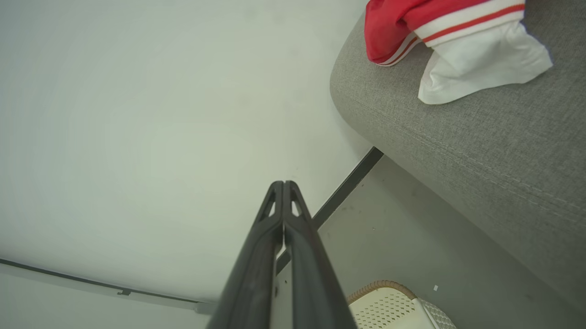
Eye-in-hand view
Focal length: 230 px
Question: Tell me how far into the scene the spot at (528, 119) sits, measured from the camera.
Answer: Its depth is about 5.4 in.

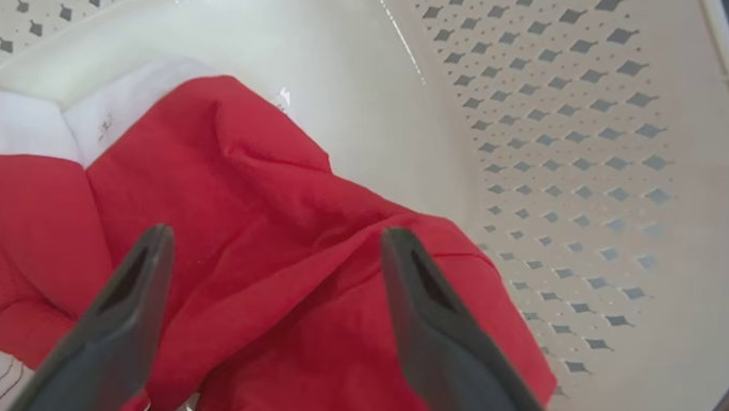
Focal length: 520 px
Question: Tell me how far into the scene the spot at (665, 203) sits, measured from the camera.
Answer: Its depth is about 8.5 in.

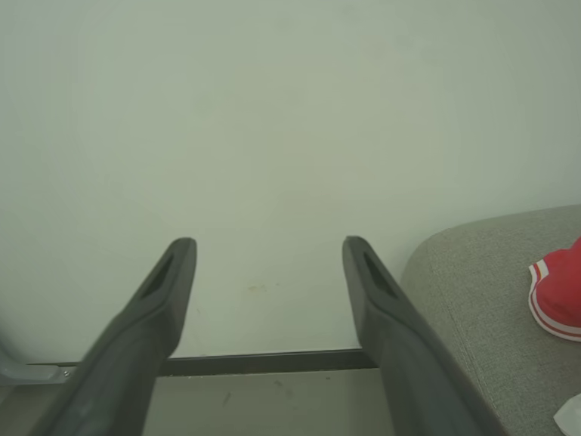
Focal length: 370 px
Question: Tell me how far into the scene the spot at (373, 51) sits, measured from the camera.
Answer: Its depth is about 19.0 in.

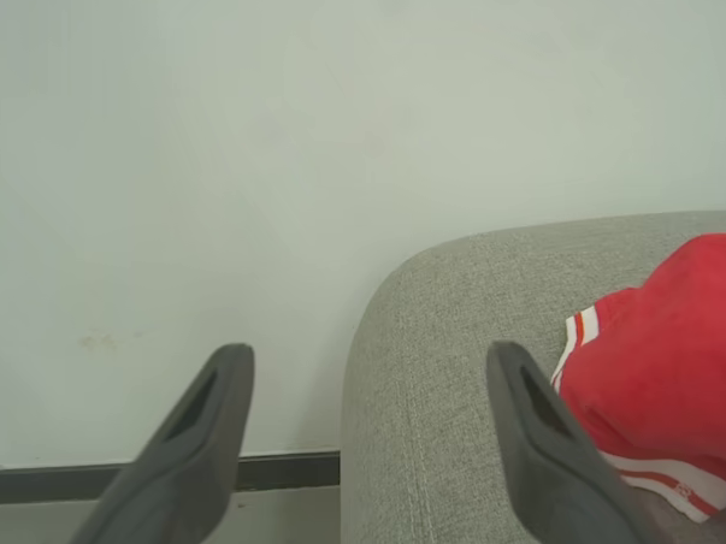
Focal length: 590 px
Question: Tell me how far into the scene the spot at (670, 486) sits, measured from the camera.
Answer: Its depth is about 7.2 in.

